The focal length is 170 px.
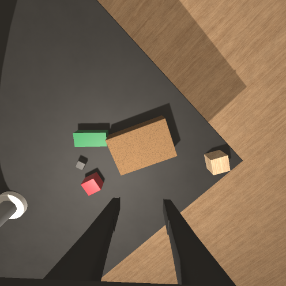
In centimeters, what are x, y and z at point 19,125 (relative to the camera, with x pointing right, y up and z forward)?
(-34.1, 4.8, 46.0)

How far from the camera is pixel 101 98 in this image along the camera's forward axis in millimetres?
448

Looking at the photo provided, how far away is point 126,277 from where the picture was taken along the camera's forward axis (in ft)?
4.95

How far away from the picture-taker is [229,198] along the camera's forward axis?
1.31 metres

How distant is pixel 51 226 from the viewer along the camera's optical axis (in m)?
0.56

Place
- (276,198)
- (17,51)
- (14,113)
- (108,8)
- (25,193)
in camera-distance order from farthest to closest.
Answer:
1. (276,198)
2. (108,8)
3. (25,193)
4. (14,113)
5. (17,51)

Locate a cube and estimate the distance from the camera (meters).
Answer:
[81, 164], 0.474 meters

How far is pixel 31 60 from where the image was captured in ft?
1.37

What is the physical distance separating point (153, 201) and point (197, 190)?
14.6 cm

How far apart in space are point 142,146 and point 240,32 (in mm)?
1034

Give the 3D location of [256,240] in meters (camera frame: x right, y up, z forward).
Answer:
(0.984, -0.840, 1.438)

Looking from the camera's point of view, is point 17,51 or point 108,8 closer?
point 17,51

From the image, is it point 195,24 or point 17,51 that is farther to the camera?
point 195,24

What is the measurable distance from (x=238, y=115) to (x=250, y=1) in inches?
24.75

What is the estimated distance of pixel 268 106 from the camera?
3.665 feet

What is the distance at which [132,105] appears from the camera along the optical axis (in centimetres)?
45.7

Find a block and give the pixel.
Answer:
(90,138)

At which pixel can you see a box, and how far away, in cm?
(141,145), 42.7 cm

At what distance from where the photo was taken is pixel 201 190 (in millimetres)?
539

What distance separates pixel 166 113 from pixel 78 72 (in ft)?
0.84
